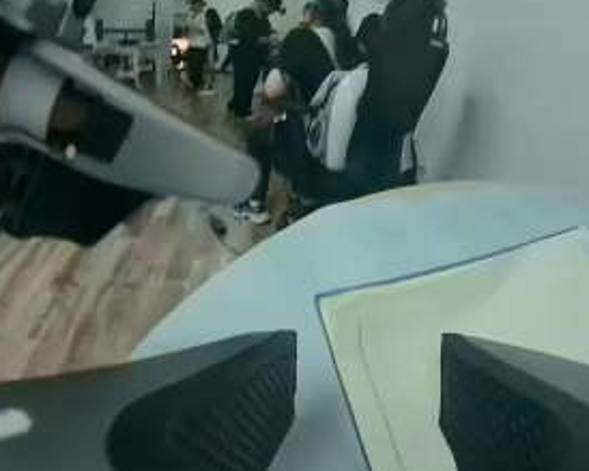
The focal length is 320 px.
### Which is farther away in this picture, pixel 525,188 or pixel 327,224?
Pixel 525,188

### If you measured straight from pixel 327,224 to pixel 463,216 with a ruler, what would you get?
Approximately 17.3 cm

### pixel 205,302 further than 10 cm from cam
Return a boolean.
True

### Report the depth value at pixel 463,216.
Approximately 36.6 cm

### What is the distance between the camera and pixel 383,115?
Approximately 102.7 cm

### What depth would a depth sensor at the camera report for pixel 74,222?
Approximately 13.8 cm

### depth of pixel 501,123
Approximately 99.1 cm

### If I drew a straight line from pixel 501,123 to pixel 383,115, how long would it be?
Approximately 46.5 cm

